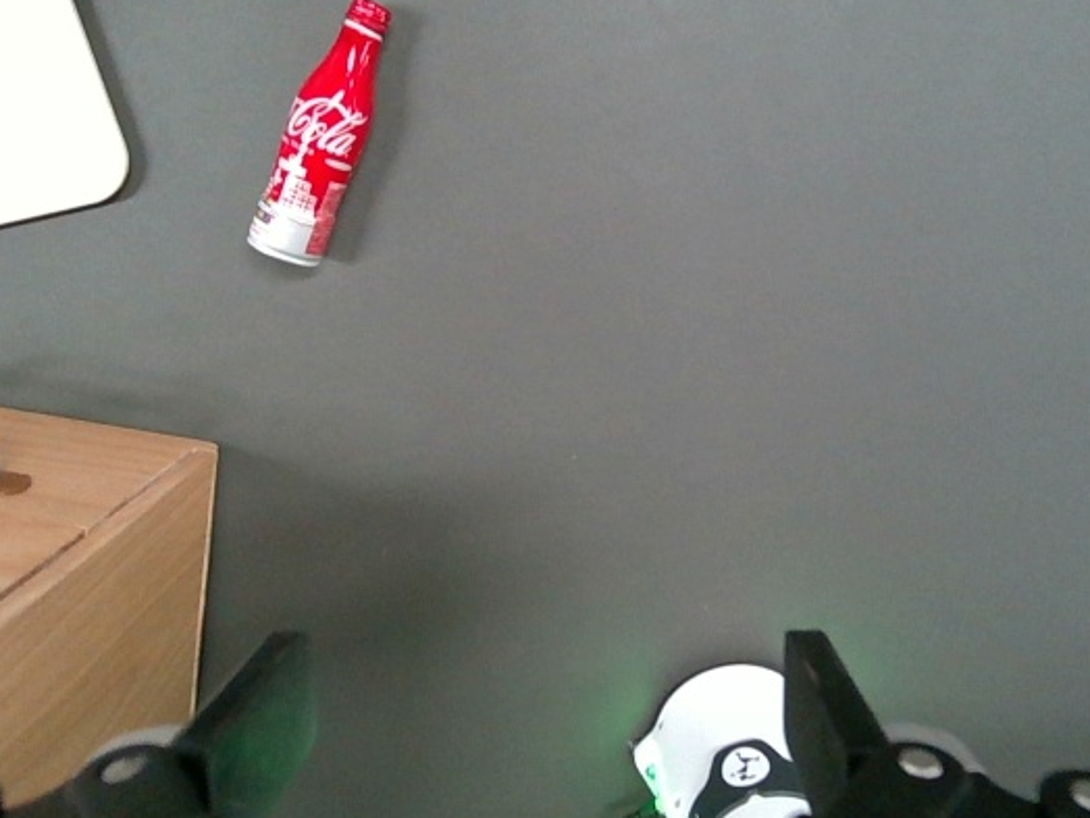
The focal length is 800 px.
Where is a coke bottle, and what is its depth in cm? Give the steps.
Pixel: (323, 140)
Opposite edges: (281, 259), (372, 0)
Size in pixels = sqrt((372 - 281)**2 + (259 - 0)**2) = 275 px
True size ~ 18.8 cm
Depth = focal length * true size / size in pixels = 800 * 18.8 / 275 = 54.7 cm
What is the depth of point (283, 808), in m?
0.737
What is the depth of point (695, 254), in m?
0.631
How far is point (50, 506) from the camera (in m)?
0.507
